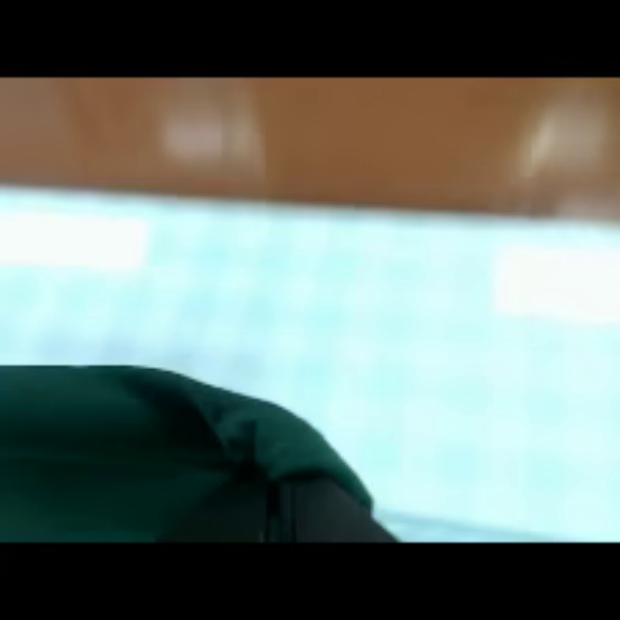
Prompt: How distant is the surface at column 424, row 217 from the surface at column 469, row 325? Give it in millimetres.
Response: 150

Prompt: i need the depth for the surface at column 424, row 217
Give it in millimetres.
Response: 753

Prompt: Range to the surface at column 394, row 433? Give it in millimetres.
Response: 642

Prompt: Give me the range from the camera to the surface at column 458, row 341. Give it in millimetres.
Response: 679

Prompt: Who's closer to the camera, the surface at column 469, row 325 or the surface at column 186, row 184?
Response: surface at column 469, row 325

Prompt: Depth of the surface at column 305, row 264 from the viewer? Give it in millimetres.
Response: 750

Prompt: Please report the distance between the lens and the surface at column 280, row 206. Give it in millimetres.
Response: 791

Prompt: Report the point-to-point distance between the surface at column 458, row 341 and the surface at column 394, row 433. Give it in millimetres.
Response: 125

